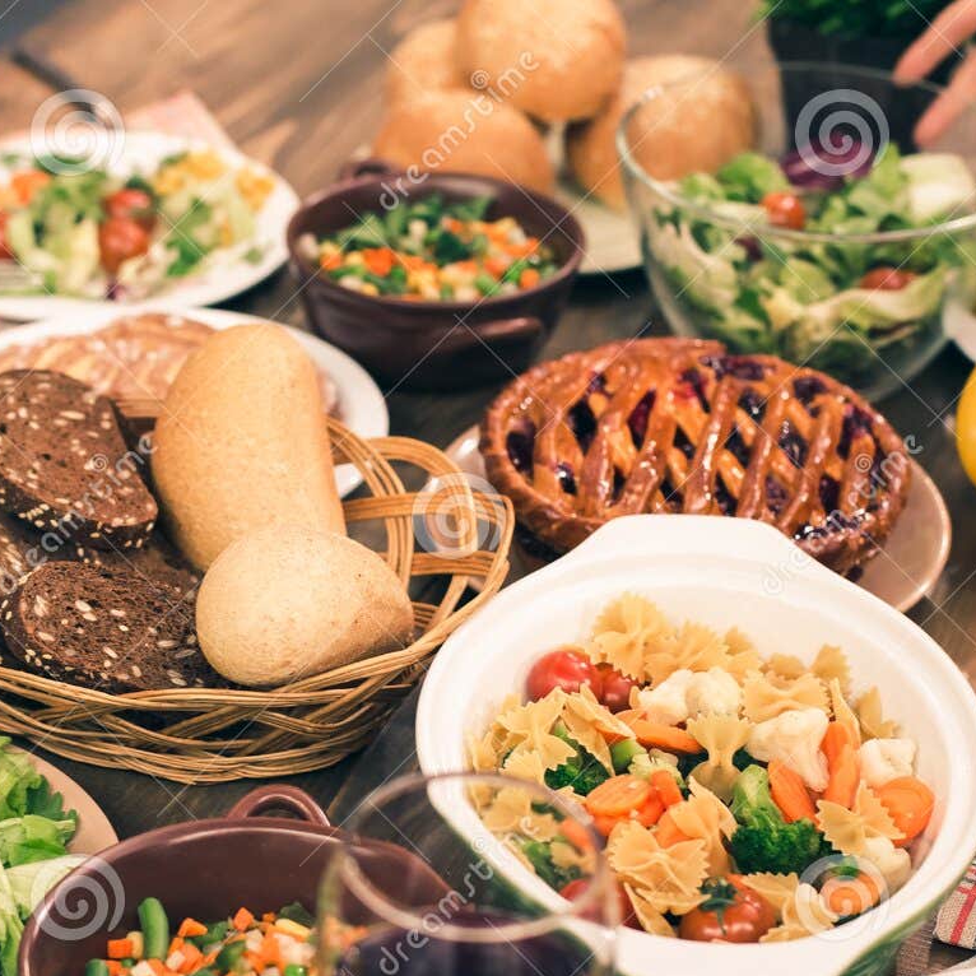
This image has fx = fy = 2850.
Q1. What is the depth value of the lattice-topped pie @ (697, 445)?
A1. Its depth is about 138.6 cm.

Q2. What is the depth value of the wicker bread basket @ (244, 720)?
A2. Its depth is about 126.7 cm.

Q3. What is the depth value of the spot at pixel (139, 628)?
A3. Its depth is about 129.8 cm.

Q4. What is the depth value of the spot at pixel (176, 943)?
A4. Its depth is about 114.4 cm.

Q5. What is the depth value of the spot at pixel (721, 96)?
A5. Its depth is about 163.1 cm.

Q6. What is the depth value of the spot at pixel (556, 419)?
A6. Its depth is about 139.4 cm.

